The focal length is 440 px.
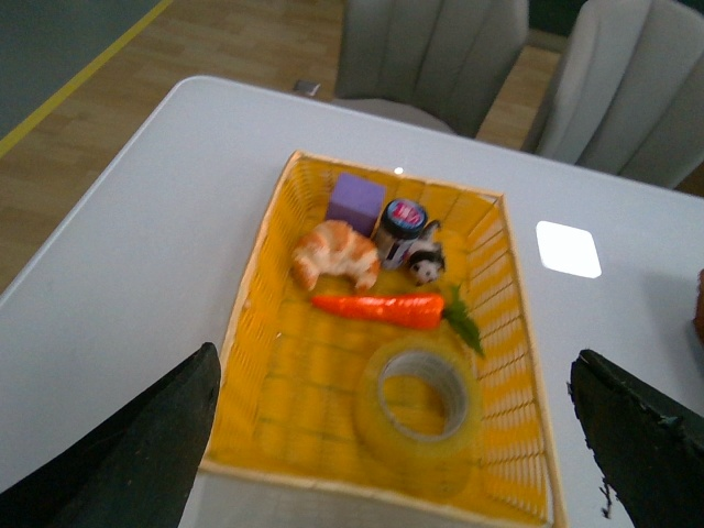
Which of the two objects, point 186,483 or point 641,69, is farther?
point 641,69

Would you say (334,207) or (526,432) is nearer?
(526,432)

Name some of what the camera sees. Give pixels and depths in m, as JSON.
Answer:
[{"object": "chairs", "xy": [428, 55], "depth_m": 1.187}]

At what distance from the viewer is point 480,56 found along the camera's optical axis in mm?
1101

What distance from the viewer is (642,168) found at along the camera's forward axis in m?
1.160

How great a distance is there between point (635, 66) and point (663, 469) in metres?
1.233

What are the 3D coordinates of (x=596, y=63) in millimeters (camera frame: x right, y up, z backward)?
(555, 467, -982)

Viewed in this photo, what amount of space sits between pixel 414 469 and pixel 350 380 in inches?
3.97

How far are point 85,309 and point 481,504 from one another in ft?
1.361

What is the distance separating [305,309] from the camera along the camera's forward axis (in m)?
0.465

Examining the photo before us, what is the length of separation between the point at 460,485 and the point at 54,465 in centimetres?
39.2

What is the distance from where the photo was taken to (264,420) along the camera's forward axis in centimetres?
38.9

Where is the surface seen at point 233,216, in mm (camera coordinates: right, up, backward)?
(-148, 68, -552)

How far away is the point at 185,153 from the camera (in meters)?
0.610

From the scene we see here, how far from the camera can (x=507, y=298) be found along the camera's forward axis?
18.69 inches

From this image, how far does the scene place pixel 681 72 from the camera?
100.8 cm

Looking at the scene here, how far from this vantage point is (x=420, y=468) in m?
0.365

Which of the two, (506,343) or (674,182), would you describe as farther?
(674,182)
